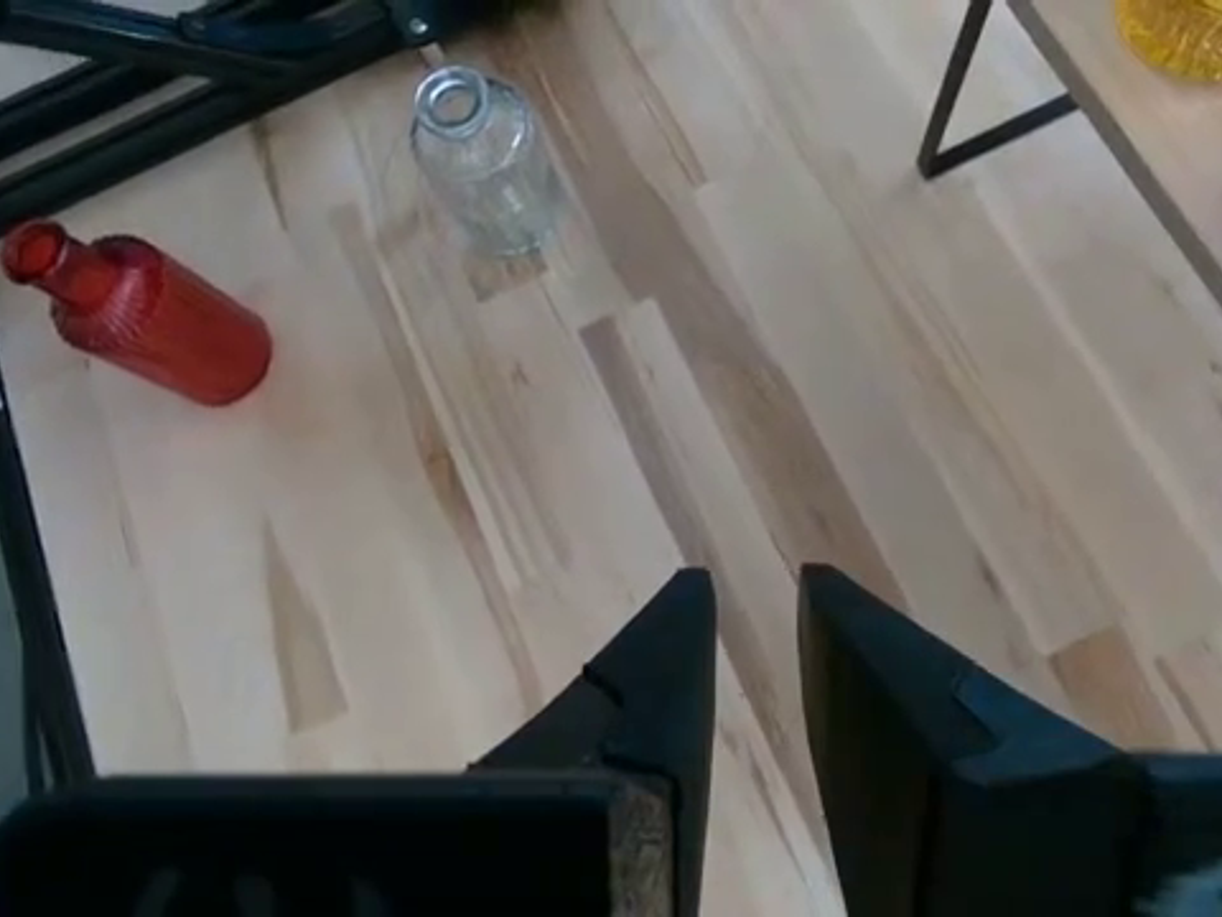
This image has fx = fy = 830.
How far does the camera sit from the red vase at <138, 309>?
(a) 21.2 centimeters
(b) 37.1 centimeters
b
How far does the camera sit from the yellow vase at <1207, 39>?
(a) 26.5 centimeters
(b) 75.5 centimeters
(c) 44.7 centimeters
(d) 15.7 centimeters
a
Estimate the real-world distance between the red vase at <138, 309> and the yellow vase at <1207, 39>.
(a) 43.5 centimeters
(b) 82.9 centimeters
a
